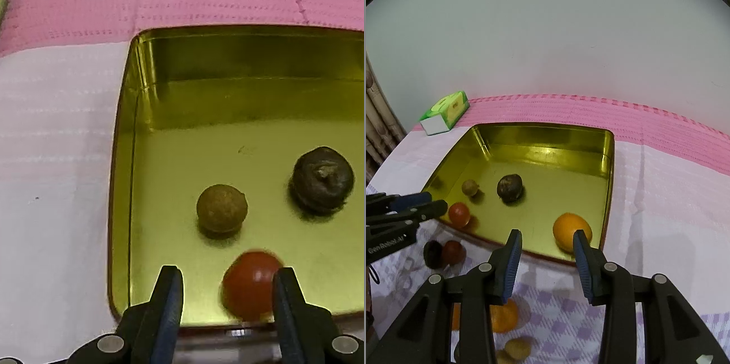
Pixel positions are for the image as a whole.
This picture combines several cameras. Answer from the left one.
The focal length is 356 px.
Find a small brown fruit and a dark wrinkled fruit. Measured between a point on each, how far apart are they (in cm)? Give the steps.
Small brown fruit: pixel (221, 209), depth ≈ 17.6 cm
Dark wrinkled fruit: pixel (322, 178), depth ≈ 18.5 cm
Offset across the image ≈ 5.6 cm
Depth offset = 18.5 - 17.6 = 0.9 cm
Straight-line distance = sqrt(offset across the image^2 + depth offset^2) = sqrt(5.6^2 + 0.9^2) = 5.7 cm
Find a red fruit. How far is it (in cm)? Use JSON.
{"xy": [249, 290], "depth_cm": 15.0}
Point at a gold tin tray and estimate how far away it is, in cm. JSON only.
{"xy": [119, 163], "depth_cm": 16.0}
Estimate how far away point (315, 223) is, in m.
0.196
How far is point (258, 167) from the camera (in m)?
0.214
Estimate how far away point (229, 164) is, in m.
0.214
